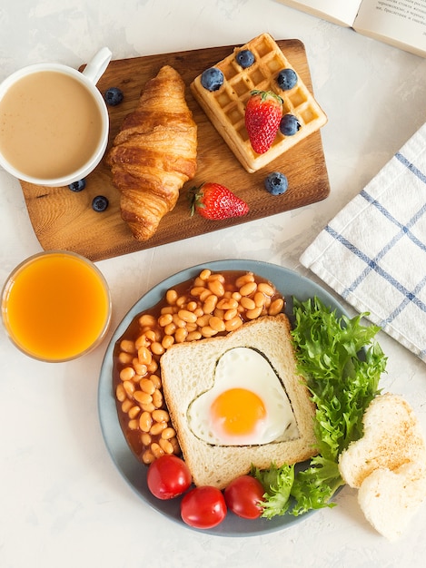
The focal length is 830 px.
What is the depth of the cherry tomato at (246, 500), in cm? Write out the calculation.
Opposite edges: (247, 475), (247, 519)
True size ≈ 3.6 cm
Apparent size = 519 - 475 = 44 px
Depth = focal length * true size / apparent size = 830 * 3.6 / 44 = 67.9 cm
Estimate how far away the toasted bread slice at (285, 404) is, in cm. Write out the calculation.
Opposite edges: (179, 344), (224, 488)
True size ≈ 12.8 cm
Apparent size = sqrt((224 - 179)^2 + (488 - 344)^2) = 151 px
Depth = focal length * true size / apparent size = 830 * 12.8 / 151 = 70.4 cm
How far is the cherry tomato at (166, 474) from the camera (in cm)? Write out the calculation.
Opposite edges: (169, 455), (169, 499)
True size ≈ 3.6 cm
Apparent size = 499 - 455 = 44 px
Depth = focal length * true size / apparent size = 830 * 3.6 / 44 = 67.9 cm
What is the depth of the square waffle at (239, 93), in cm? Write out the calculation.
Opposite edges: (228, 56), (291, 148)
True size ≈ 9.1 cm
Apparent size = sqrt((291 - 228)^2 + (148 - 56)^2) = 112 px
Depth = focal length * true size / apparent size = 830 * 9.1 / 112 = 67.4 cm
